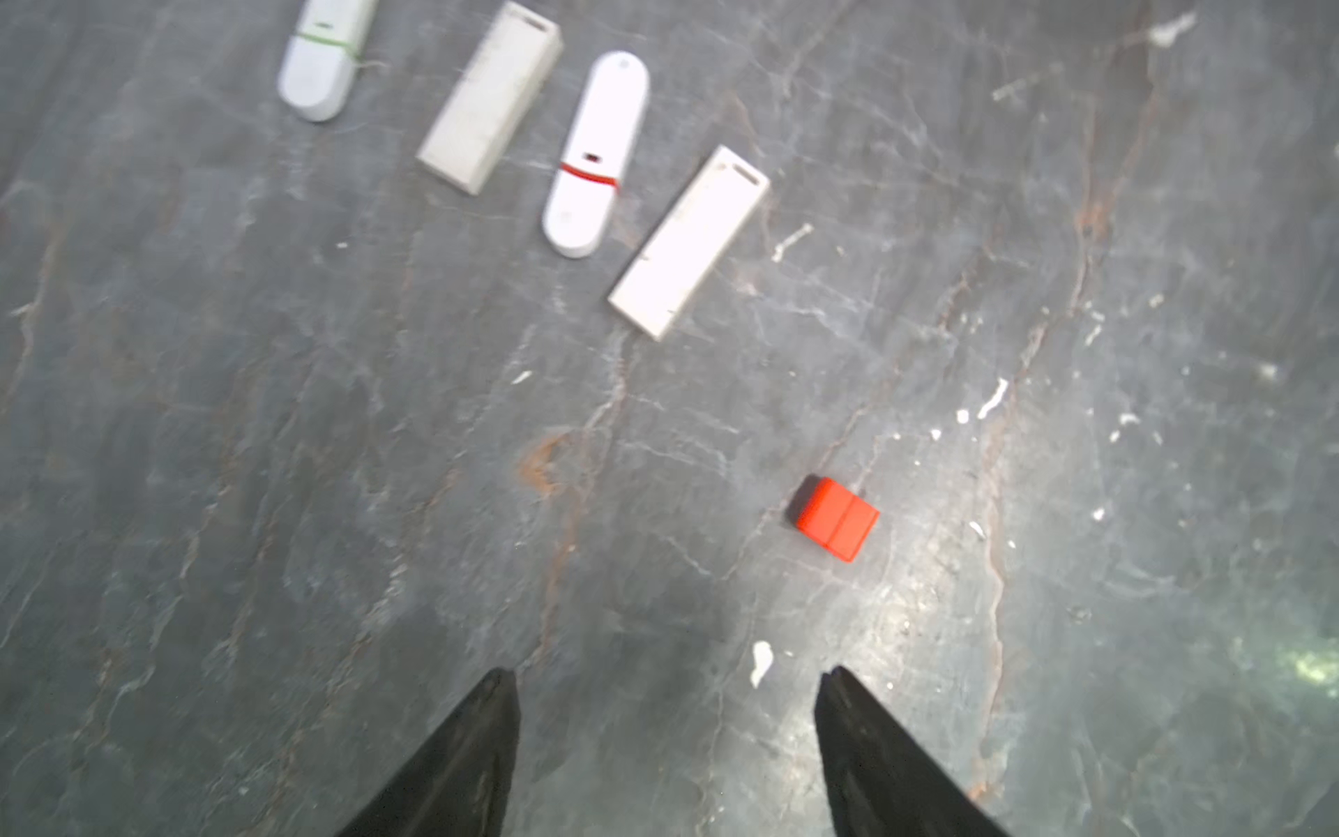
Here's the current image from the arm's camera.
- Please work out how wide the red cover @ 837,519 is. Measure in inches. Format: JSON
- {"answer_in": 0.7}
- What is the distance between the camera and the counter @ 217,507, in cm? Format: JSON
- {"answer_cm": 14.3}
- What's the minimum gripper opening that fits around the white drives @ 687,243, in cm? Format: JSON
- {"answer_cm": 2.0}
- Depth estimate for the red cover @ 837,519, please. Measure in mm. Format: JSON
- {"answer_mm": 129}
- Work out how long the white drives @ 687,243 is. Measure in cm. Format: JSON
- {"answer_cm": 5.7}
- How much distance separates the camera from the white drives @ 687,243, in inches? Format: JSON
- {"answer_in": 5.5}
